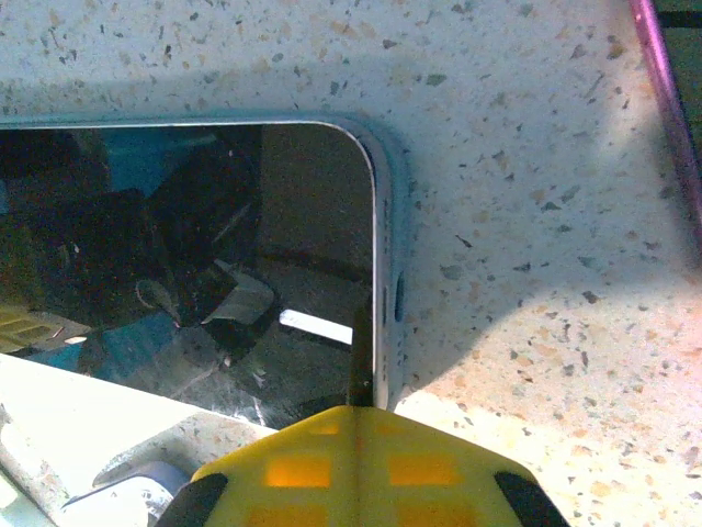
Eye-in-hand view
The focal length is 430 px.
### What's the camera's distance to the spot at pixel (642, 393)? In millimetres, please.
86 millimetres

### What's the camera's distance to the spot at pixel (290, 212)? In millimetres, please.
91 millimetres

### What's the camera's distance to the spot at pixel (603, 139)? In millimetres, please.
76 millimetres

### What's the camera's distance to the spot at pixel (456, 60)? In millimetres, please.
81 millimetres

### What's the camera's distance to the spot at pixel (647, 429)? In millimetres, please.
88 millimetres

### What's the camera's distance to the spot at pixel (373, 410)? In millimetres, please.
87 millimetres

